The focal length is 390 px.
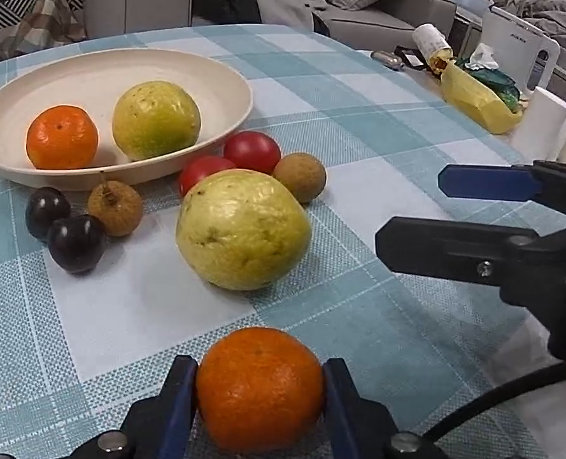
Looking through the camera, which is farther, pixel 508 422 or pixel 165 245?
pixel 165 245

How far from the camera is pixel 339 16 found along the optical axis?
1495mm

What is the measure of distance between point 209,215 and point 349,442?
12.0 cm

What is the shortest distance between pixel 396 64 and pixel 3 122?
944 mm

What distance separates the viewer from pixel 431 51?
920mm

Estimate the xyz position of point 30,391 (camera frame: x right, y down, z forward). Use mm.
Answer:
(-115, 72, 141)

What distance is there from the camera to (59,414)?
0.137m

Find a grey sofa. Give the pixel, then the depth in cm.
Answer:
[365,27], 154.1 cm

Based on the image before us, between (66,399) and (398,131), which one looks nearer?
(66,399)

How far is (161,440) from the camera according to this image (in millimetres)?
73

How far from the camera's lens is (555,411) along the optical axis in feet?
0.576

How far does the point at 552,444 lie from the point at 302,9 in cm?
150.0

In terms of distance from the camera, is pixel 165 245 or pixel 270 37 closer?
pixel 165 245

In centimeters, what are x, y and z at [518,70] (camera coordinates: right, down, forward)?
(65.9, -46.0, 89.0)

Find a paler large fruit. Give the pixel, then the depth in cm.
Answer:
(242, 230), 17.2 cm

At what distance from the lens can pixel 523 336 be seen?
0.217 meters

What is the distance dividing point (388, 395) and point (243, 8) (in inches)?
52.16

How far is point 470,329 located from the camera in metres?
0.214

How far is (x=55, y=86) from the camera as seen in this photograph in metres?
0.331
